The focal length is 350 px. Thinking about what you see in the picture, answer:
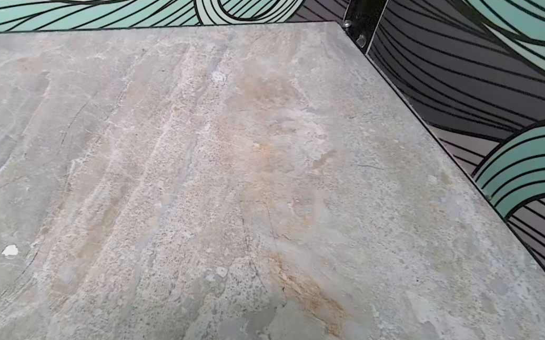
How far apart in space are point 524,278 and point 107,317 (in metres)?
0.243

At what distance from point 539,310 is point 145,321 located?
0.219 meters

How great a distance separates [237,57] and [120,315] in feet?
0.864

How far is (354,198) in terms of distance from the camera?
0.262 m

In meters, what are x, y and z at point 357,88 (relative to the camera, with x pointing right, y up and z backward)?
(0.074, 0.070, -0.357)

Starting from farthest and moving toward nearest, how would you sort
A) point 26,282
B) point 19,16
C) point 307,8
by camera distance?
point 307,8, point 19,16, point 26,282

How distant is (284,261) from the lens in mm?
215

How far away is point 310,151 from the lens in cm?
28.6

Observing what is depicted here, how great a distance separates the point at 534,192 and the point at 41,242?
36.5 centimetres

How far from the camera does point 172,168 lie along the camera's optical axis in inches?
9.70

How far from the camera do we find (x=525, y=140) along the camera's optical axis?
0.332 meters

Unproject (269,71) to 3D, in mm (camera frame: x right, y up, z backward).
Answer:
(-6, 87, -353)

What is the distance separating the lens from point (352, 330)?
195 mm

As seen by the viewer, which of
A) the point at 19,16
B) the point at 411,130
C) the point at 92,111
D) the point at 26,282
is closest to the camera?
the point at 26,282

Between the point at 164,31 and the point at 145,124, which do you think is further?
the point at 164,31

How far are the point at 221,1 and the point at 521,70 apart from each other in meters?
0.297

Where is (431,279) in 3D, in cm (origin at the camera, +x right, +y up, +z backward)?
(9.0, -6.1, -22.8)

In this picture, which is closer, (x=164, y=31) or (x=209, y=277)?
(x=209, y=277)

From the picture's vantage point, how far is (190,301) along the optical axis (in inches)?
7.27

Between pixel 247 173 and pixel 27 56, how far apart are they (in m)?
0.242

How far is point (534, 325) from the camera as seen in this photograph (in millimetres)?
222

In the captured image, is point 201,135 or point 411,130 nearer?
point 201,135

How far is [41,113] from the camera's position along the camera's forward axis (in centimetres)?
25.9
